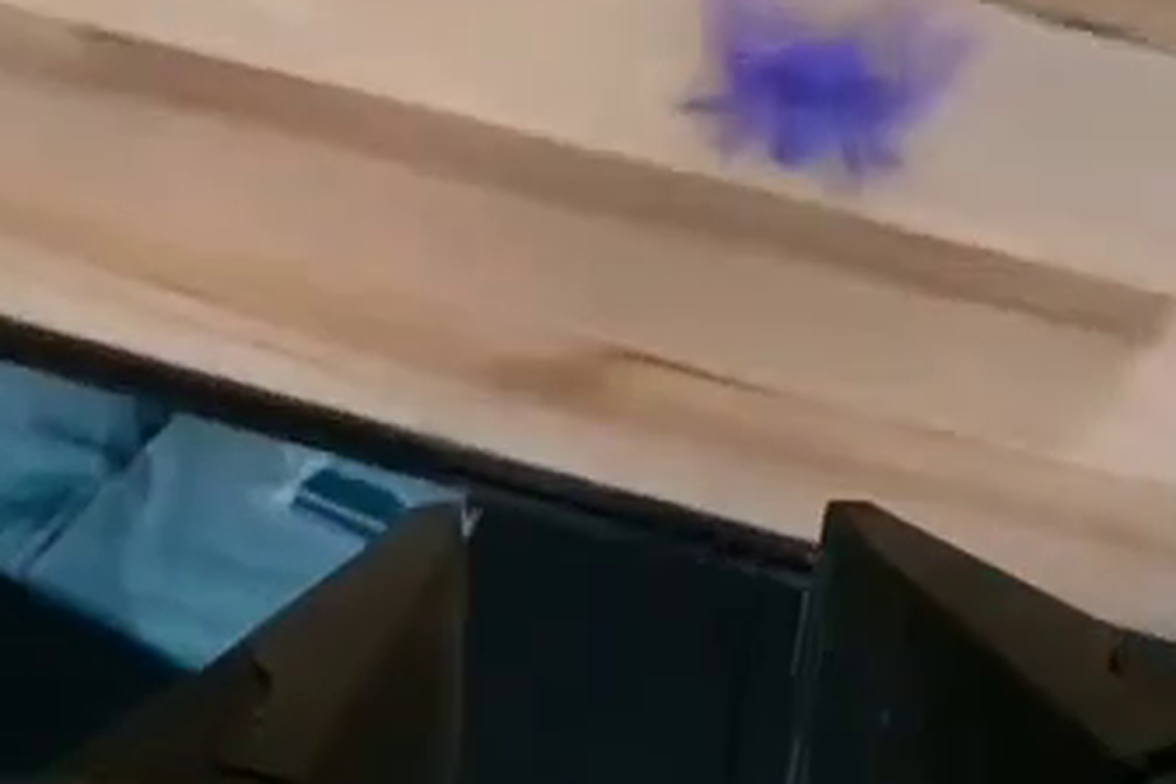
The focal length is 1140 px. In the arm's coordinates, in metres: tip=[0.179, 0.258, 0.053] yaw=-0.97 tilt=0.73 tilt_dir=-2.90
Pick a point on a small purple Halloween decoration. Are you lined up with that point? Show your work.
Small purple Halloween decoration: pixel (824, 75)
Spot straight below the gripper: (777, 153)
Offset right in the picture: about 0.003 m
Offset up in the picture: about 0.014 m
Picture right, in the arm's axes = (cos(yaw), sin(yaw)) = (cos(-0.97), sin(-0.97)) = (0.565, -0.825)
Picture up, in the arm's axes = (-sin(yaw), cos(yaw)) = (0.825, 0.565)
Move = offset right * picture right + offset up * picture up = 0.003 * (0.565, -0.825) + 0.014 * (0.825, 0.565) = (0.013, 0.005) m
Target = tip + move = (0.179, 0.258) + (0.013, 0.005) = (0.192, 0.263) m
Length of the move = sqrt(0.013^2 + 0.005^2) = 0.014 m
Lined up (within 0.02 m)? 0.014 < 0.02, so yes
